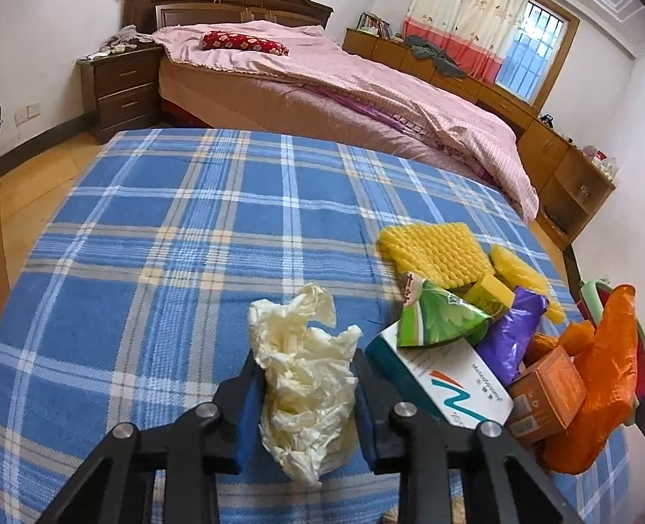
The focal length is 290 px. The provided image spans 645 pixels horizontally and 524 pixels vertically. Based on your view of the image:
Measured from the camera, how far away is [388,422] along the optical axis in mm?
72

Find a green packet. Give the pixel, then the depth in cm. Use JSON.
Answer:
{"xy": [436, 322], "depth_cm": 13.5}

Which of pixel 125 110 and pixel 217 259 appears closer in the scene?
pixel 217 259

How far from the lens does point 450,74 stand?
7.648ft

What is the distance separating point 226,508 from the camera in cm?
8.1

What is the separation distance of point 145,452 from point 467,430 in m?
0.094

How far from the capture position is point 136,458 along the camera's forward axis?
0.050 m

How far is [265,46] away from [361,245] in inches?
53.96

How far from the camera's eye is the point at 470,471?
56 mm

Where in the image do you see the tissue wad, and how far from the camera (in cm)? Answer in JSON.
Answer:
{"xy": [307, 385], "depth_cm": 9.5}

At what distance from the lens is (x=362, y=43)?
104.35 inches

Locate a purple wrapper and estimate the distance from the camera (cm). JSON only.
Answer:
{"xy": [513, 333], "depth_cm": 15.4}

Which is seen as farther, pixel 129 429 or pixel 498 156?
pixel 498 156

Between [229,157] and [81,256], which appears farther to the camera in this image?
[229,157]

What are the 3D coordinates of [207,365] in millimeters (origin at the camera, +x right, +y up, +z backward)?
(-55, -49, -123)

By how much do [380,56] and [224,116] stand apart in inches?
100.08

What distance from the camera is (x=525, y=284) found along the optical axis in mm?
190

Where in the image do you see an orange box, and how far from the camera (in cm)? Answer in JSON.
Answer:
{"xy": [546, 394], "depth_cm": 11.0}

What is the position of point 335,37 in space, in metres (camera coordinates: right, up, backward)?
(0.177, 2.592, -2.578)

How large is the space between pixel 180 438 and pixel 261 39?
1561 millimetres

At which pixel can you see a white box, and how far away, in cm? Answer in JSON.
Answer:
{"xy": [445, 385], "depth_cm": 12.7}

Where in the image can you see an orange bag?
(604, 371)

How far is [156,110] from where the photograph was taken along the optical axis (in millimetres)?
1317
